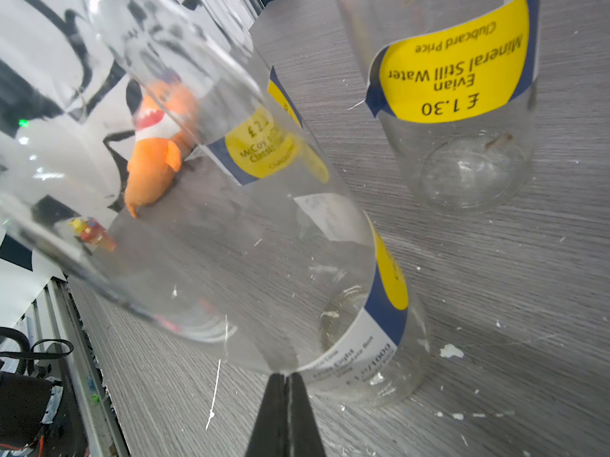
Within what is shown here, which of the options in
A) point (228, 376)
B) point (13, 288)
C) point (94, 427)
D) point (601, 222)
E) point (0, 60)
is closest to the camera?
point (0, 60)

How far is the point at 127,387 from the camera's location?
0.285 m

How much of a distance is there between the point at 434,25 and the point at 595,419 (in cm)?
15.6

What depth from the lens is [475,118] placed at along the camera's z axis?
124 millimetres

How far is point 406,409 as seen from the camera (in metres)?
0.160

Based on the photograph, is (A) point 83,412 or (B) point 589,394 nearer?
(B) point 589,394

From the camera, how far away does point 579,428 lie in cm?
12.8

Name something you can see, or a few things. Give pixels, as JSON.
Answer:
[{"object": "label", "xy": [386, 300]}]

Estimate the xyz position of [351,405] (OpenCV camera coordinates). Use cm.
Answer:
(2.6, 9.6, 17.5)

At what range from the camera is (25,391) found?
29.0cm

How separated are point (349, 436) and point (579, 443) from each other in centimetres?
9.9

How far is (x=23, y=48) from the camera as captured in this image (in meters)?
0.059

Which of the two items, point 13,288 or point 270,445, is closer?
point 270,445

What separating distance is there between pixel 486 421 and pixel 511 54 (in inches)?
5.70

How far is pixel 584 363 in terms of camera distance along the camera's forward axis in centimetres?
13.6

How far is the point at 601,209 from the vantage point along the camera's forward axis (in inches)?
6.21

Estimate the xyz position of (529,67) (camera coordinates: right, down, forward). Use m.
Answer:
(0.085, -0.057, 0.115)

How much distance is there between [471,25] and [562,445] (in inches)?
6.11
